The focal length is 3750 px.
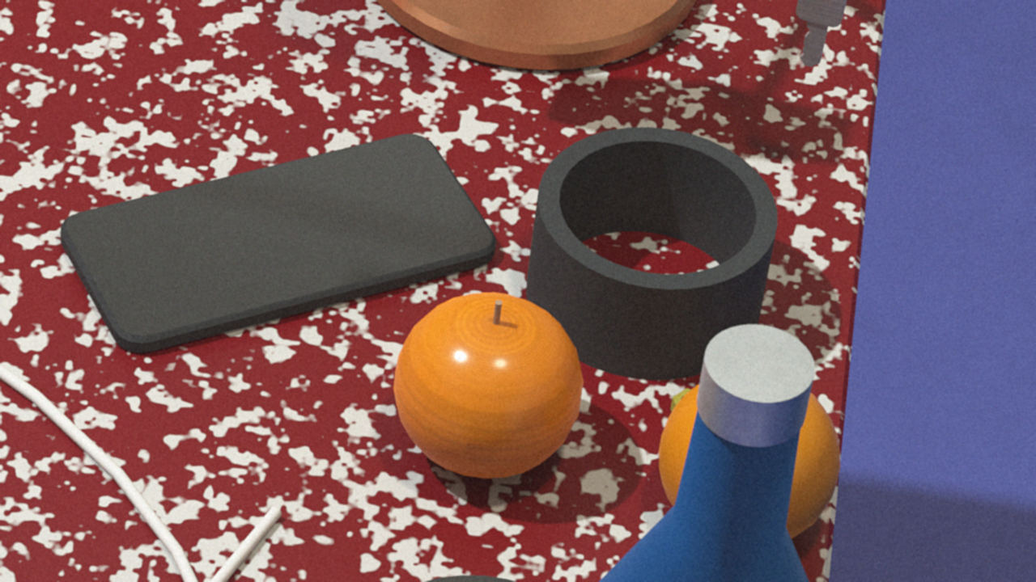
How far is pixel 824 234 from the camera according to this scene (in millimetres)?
1505

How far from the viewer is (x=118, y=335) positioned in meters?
1.416

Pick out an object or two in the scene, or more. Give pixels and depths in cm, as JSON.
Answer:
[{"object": "phone", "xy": [275, 242], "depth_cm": 145.9}]

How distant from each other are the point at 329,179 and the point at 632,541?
8.42 inches

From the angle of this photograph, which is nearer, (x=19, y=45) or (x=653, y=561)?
(x=653, y=561)

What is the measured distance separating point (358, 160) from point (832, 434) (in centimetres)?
25.1

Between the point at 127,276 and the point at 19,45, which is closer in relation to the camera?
the point at 127,276

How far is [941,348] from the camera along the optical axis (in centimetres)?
274.9

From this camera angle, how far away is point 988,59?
9.840ft

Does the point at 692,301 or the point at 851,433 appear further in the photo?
the point at 851,433

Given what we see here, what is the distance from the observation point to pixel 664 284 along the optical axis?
140.4 centimetres

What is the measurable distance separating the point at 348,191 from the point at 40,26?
164 mm

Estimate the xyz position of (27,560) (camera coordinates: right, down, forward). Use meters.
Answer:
(-0.175, 0.096, 1.338)

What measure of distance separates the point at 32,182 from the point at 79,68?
7.3cm

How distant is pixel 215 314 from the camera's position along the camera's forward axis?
1.427m

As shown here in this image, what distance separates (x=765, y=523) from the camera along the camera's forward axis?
103.5 centimetres

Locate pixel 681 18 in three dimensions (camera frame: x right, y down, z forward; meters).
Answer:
(0.069, -0.116, 1.587)

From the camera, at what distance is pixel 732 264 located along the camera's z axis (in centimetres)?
141.5
